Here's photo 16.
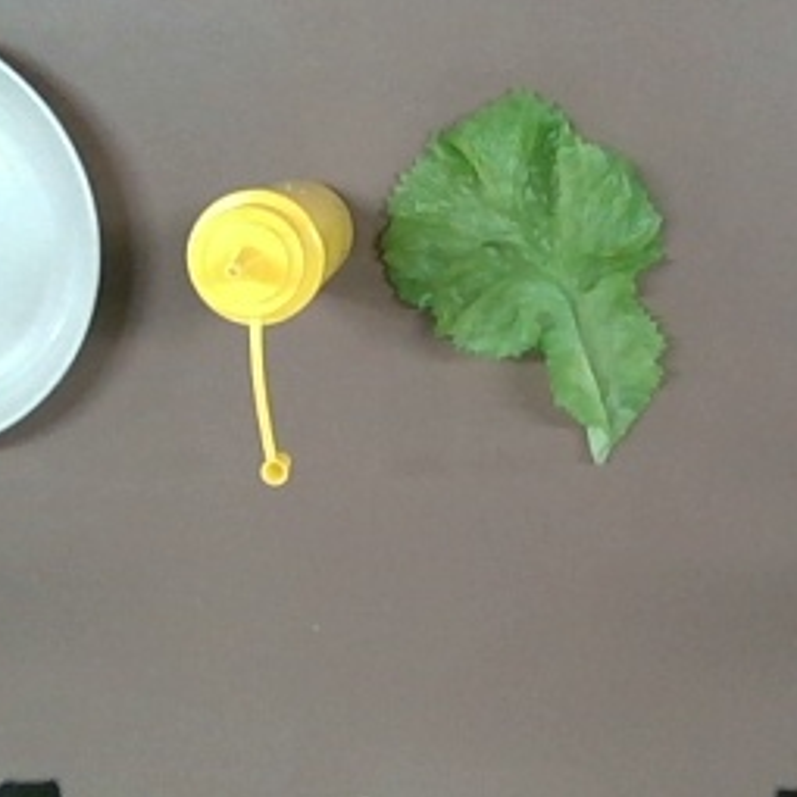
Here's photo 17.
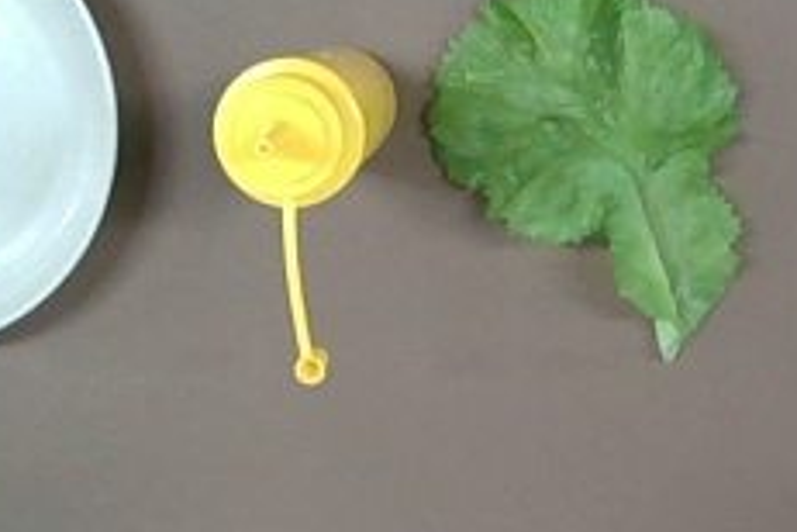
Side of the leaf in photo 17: right.
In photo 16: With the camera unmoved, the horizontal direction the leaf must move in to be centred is left.
